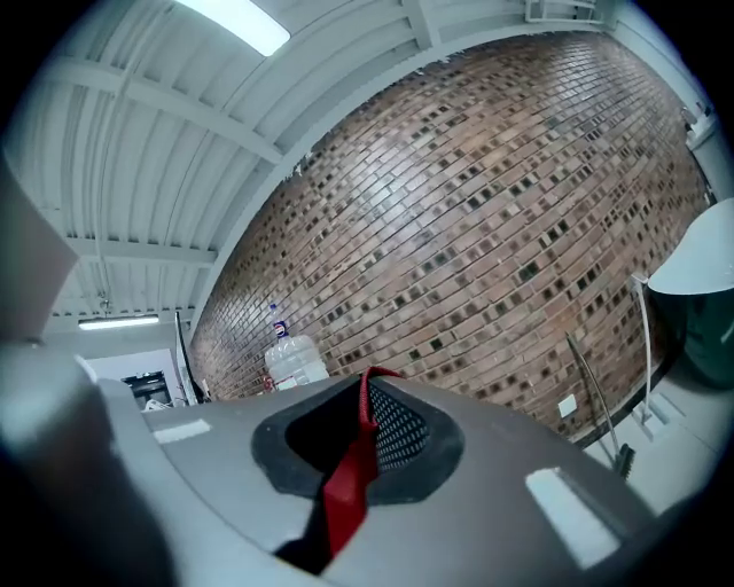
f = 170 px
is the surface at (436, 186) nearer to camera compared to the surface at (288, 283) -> Yes
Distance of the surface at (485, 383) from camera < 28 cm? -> No
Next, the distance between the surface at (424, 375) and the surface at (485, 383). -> 27 cm
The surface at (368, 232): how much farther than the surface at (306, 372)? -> 18 cm
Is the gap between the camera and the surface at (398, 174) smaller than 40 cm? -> No
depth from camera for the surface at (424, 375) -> 72 cm
